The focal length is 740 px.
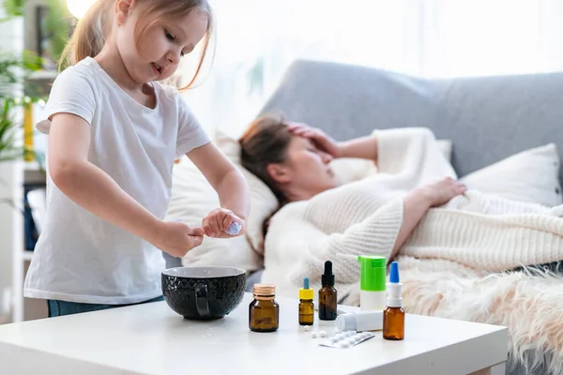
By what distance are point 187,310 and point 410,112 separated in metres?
1.28

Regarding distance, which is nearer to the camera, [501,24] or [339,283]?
[339,283]

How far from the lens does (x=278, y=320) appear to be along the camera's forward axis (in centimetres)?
104

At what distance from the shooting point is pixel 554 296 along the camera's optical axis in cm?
128

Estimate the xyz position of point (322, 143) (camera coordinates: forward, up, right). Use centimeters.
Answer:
(208, 12, 11)

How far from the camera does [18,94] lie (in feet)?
10.3

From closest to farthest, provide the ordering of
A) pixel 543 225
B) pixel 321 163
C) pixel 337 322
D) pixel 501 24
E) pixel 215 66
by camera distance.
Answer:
pixel 337 322
pixel 543 225
pixel 321 163
pixel 501 24
pixel 215 66

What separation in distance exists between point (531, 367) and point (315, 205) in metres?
0.71

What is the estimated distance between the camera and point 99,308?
129 centimetres

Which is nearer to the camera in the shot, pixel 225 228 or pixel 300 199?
pixel 225 228

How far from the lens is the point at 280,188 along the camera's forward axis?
6.64 feet

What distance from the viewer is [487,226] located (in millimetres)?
1613

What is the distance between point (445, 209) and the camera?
1711 millimetres

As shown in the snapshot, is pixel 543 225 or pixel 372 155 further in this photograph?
pixel 372 155

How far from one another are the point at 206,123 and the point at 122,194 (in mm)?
2054

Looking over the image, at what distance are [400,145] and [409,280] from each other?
2.11ft

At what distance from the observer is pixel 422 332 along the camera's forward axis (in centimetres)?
102

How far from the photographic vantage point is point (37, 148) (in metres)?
3.10

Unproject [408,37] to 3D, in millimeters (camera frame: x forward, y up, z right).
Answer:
(2705, 551, 465)

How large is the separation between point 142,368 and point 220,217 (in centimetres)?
32

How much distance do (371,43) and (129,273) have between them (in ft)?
5.61

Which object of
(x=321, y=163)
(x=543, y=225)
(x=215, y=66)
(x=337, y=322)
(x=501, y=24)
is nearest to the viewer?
(x=337, y=322)

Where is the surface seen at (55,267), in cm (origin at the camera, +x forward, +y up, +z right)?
(125, -14, -38)
